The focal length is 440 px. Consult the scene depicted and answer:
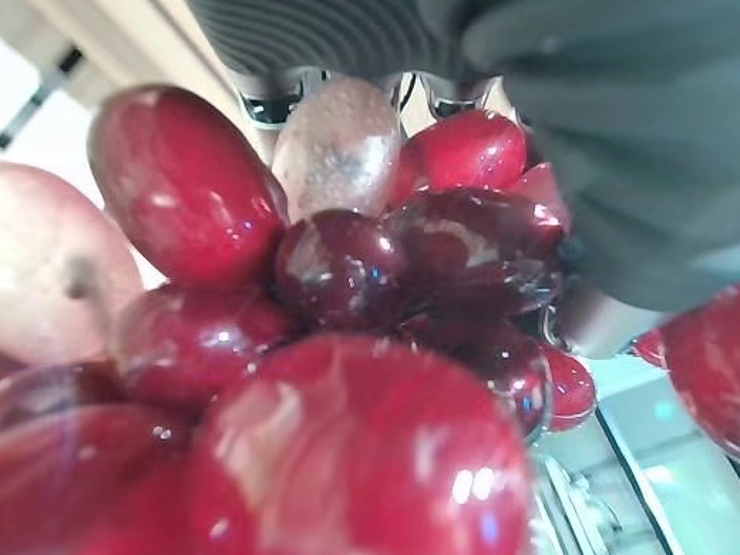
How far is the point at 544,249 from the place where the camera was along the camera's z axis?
0.257 feet

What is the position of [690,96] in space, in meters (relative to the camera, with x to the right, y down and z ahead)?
(0.034, -0.019, 0.046)

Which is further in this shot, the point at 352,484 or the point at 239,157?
the point at 239,157

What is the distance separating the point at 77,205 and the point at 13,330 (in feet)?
0.079

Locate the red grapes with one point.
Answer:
[352, 374]

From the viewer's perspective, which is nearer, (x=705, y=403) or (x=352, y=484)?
(x=352, y=484)

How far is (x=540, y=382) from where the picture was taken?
82 millimetres

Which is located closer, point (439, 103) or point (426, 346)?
point (426, 346)

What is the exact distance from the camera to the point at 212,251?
0.256ft

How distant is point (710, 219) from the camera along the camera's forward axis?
2.14 inches

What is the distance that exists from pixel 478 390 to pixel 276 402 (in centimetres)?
3.0

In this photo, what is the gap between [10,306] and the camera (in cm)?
8.2

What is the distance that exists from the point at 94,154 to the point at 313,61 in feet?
0.138

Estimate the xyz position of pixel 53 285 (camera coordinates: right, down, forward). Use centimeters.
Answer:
(-5.5, 0.2, 8.4)

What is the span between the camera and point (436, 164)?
12.6 centimetres

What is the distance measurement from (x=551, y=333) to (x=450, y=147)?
0.062 meters

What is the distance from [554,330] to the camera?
89 millimetres

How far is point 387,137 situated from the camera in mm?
111
